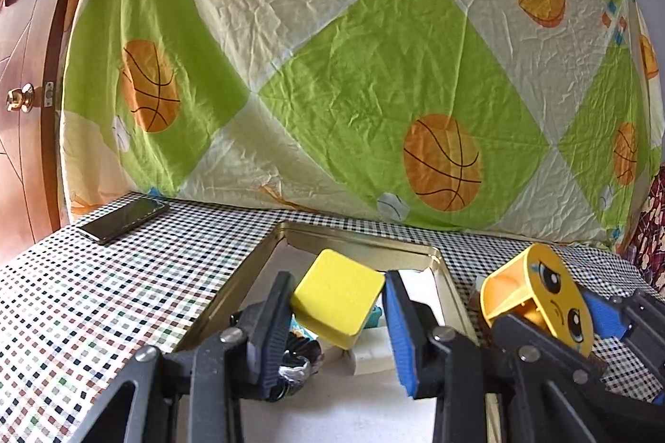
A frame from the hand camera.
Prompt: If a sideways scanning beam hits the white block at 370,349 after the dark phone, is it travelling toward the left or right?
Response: right

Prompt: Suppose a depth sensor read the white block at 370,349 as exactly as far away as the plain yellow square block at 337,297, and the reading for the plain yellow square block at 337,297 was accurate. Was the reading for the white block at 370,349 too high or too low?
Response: too low

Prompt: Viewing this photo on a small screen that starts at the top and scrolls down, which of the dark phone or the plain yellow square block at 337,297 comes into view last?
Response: the plain yellow square block

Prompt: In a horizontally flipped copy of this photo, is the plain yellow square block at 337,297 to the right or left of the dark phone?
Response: left

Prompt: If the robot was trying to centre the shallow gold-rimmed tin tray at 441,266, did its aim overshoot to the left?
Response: yes

